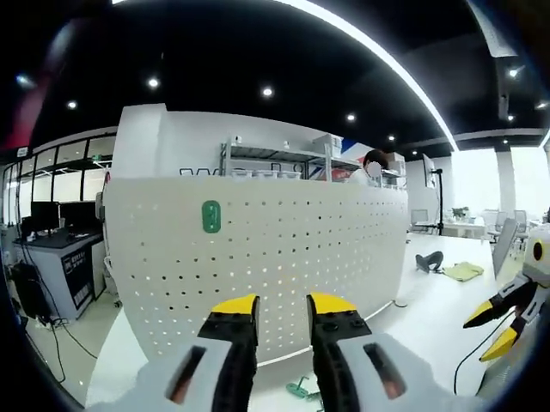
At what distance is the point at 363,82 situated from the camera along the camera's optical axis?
2159mm

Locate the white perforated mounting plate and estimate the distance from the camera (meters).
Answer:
[284,257], 0.287 meters

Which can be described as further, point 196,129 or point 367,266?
point 196,129

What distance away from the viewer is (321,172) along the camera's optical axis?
3.308 meters

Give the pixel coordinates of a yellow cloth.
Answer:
(464,271)

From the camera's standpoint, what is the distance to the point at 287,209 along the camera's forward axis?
0.942 feet

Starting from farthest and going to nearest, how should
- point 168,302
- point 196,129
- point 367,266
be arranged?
point 196,129
point 367,266
point 168,302

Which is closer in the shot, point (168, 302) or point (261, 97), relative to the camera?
point (168, 302)

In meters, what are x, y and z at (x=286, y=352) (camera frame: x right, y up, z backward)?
(0.015, -0.304, -0.300)

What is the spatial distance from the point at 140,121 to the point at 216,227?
8.882 ft

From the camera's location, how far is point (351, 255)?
0.356 metres

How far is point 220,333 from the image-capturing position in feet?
0.198

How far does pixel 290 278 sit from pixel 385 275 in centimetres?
32.3

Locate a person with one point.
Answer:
(372,167)

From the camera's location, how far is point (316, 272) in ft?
1.043

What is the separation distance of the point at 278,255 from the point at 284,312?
116mm

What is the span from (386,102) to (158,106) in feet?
12.662

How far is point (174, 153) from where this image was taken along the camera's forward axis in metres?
2.259

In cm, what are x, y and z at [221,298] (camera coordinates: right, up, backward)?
(-8.9, -13.5, -24.4)

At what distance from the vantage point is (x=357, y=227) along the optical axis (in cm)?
36.1
